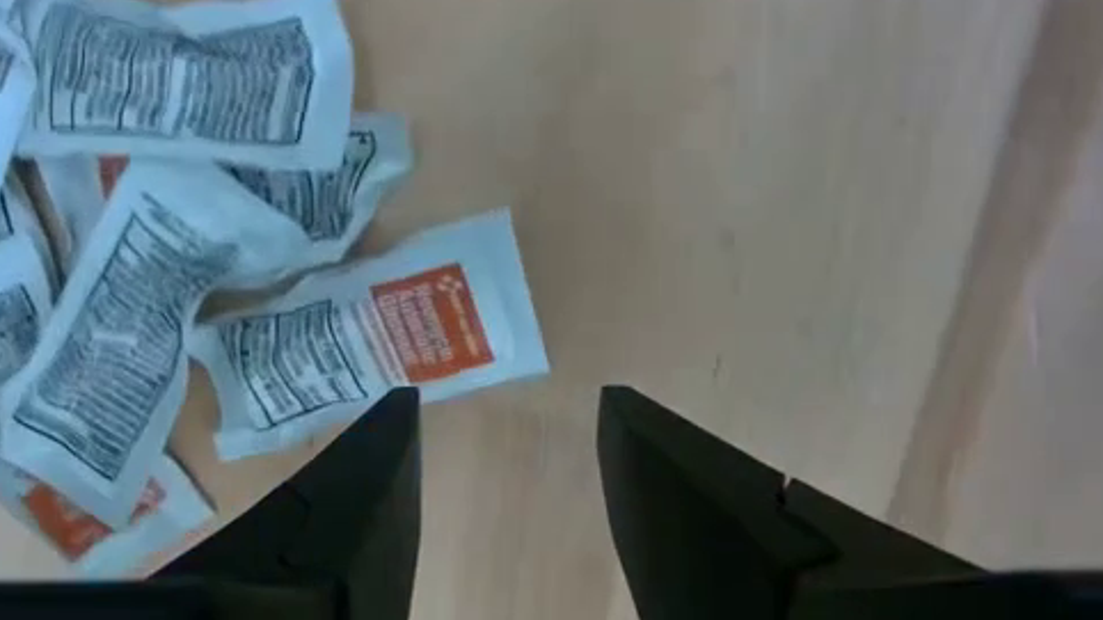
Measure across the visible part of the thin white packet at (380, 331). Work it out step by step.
Actual size: about 5.2 cm
Edge pixels: (214, 380), (526, 290)
Apparent size = sqrt((526 - 214)^2 + (380 - 290)^2) = 325 px
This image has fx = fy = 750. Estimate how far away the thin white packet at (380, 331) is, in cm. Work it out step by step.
Distance from the camera = focal length * actual size / apparent size = 750 * 5.2 / 325 = 12.0 cm
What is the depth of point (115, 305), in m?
0.12
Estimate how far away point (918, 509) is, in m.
0.13
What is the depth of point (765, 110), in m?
0.12
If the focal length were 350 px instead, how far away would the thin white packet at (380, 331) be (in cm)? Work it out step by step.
Distance from the camera = focal length * actual size / apparent size = 350 * 5.2 / 325 = 5.6 cm
